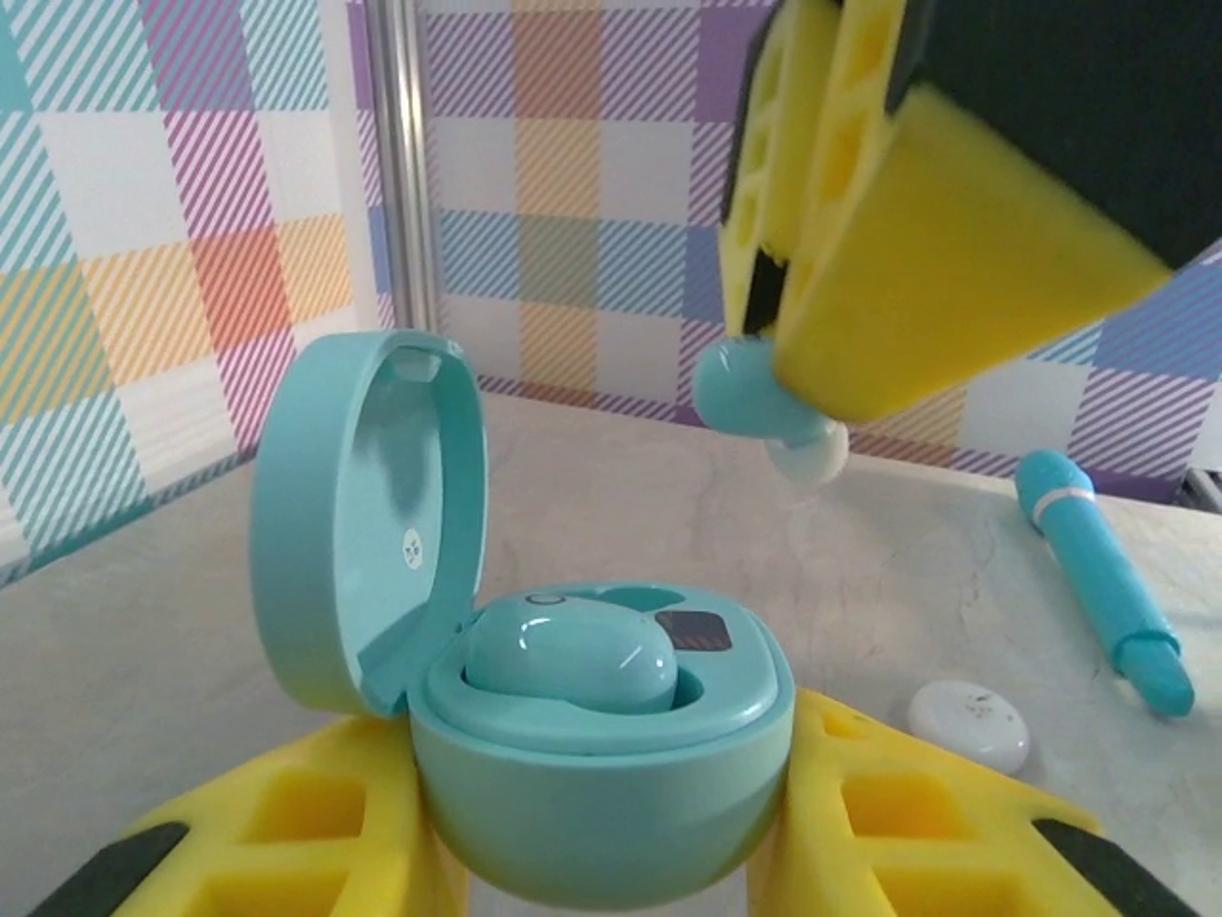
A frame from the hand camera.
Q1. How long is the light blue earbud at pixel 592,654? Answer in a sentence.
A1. That's around 2.0 centimetres.

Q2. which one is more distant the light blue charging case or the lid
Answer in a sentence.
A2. I'd go with the lid.

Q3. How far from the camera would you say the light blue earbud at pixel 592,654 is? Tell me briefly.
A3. Estimated at 6.8 centimetres.

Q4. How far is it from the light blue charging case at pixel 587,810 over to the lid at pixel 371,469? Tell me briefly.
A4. 4.5 centimetres or so.

